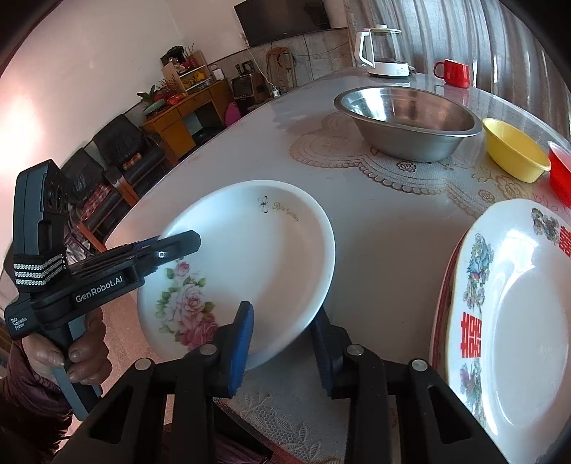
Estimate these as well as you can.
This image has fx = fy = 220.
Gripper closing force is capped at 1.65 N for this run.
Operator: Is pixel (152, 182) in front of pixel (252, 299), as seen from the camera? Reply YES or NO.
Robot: NO
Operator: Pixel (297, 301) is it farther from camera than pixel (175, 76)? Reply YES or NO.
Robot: NO
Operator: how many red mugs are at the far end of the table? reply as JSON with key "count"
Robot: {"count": 1}
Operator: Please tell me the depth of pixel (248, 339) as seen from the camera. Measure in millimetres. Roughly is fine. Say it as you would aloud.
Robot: Ninety-five millimetres
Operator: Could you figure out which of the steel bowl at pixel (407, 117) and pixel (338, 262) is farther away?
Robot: The steel bowl at pixel (407, 117)
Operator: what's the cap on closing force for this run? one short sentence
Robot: Closing force is capped at 1.65 N.
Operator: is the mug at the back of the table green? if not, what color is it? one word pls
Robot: Red
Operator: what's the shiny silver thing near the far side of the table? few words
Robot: a metal bowl
